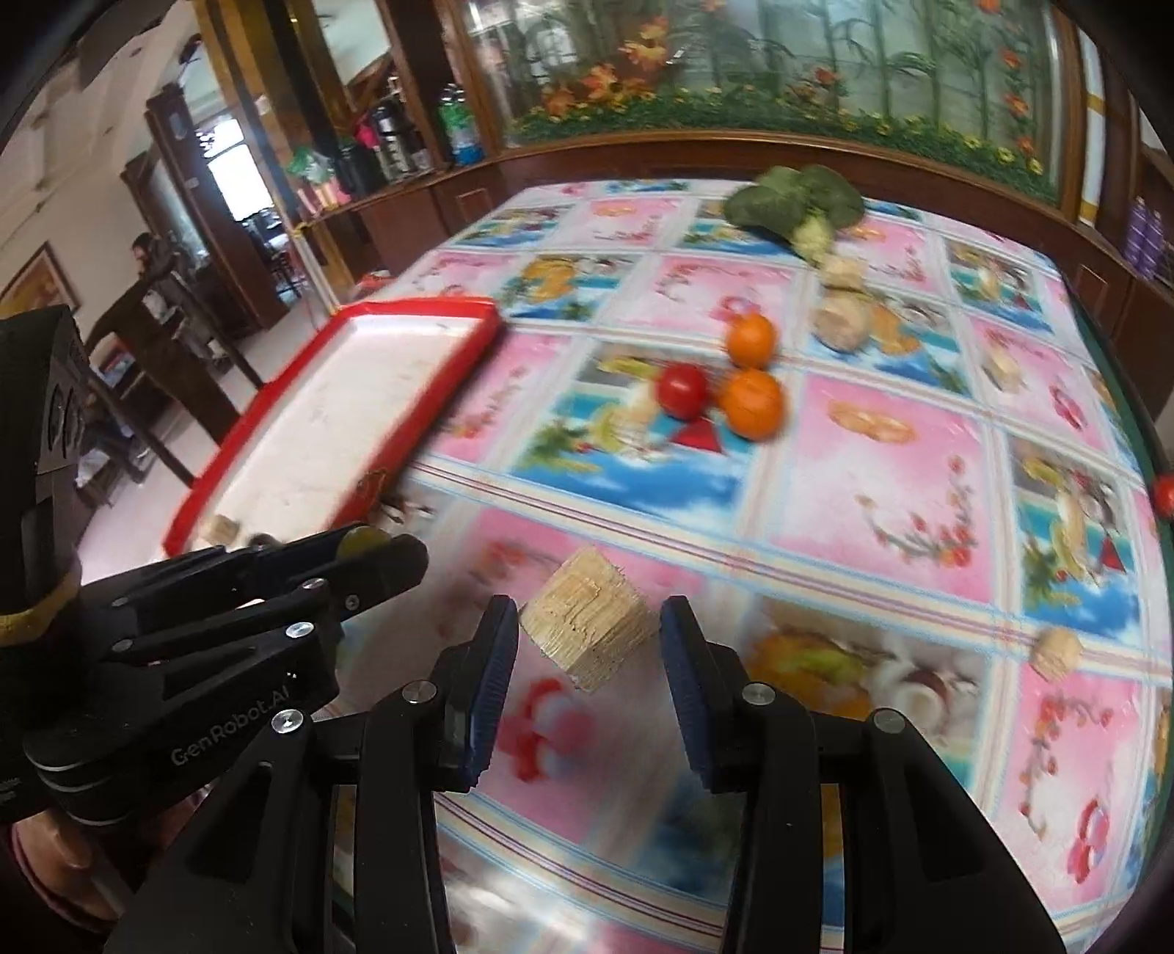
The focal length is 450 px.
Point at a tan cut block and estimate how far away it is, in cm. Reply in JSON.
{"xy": [591, 629], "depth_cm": 11.1}
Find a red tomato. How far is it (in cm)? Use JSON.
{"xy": [682, 390], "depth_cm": 22.8}
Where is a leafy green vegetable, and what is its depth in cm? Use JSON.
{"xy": [795, 197], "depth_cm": 30.3}
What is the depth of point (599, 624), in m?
0.11
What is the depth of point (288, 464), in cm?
29.7
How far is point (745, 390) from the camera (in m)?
0.21
